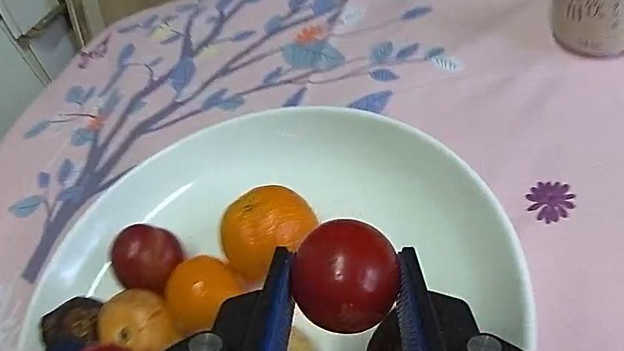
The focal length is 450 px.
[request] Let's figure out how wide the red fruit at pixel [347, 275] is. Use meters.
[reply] 0.027
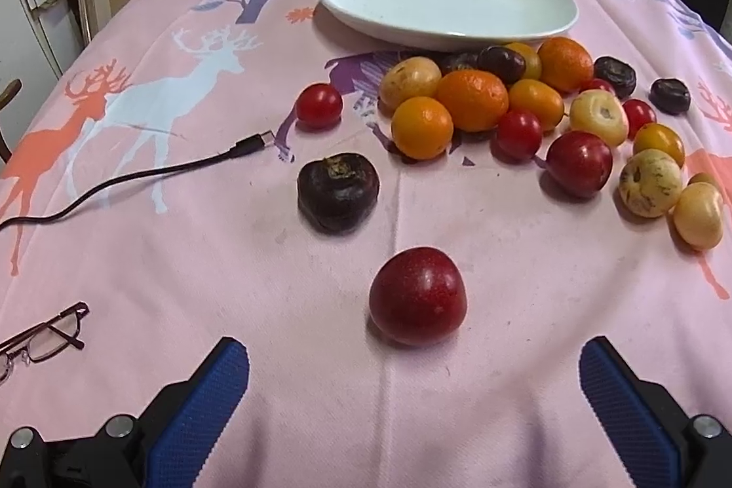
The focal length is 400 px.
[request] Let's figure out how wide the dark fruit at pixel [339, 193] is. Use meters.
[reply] 0.044
